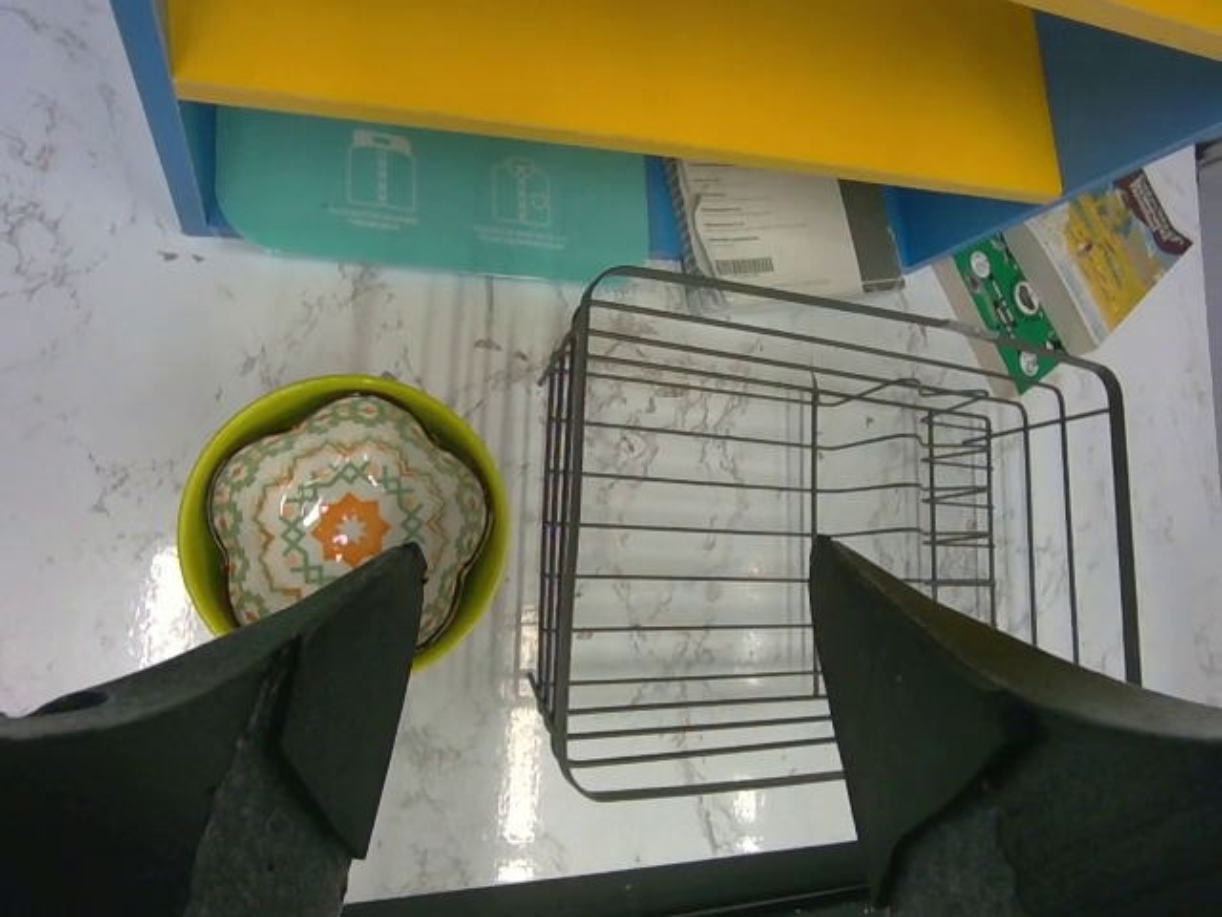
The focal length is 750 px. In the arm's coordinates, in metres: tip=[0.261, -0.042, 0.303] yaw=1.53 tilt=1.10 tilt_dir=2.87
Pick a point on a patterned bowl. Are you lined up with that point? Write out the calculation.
Patterned bowl: at (316, 497)
Going straight down, the gripper lands at: (457, 573)
Error right in the picture ~ -0.052 m
Error up in the picture ~ 0.030 m
Picture right, in the arm's axes = (cos(yaw), sin(yaw)) = (cos(1.53), sin(1.53)) = (0.041, 0.999)
Picture up, in the arm's axes = (-sin(yaw), cos(yaw)) = (-0.999, 0.041)
Move = error right * picture right + error up * picture up = -0.052 * (0.041, 0.999) + 0.030 * (-0.999, 0.041) = (-0.032, -0.051) m
New position = tip + move = (0.261, -0.042) + (-0.032, -0.051) = (0.229, -0.093) m
Distance to move = sqrt((-0.032)**2 + (-0.051)**2) = 0.060 m
Lined up (within 0.02 m)? 0.060 >= 0.02, so no
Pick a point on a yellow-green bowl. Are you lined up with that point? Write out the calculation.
Yellow-green bowl: at (201, 562)
Going straight down, the gripper lands at: (457, 573)
Error right in the picture ~ -0.088 m
Error up in the picture ~ 0.003 m
Picture right, in the arm's axes = (cos(yaw), sin(yaw)) = (cos(1.53), sin(1.53)) = (0.041, 0.999)
Picture up, in the arm's axes = (-sin(yaw), cos(yaw)) = (-0.999, 0.041)
Move = error right * picture right + error up * picture up = -0.088 * (0.041, 0.999) + 0.003 * (-0.999, 0.041) = (-0.007, -0.088) m
New position = tip + move = (0.261, -0.042) + (-0.007, -0.088) = (0.254, -0.130) m
Distance to move = sqrt((-0.007)**2 + (-0.088)**2) = 0.088 m
Lined up (within 0.02 m)? 0.088 >= 0.02, so no
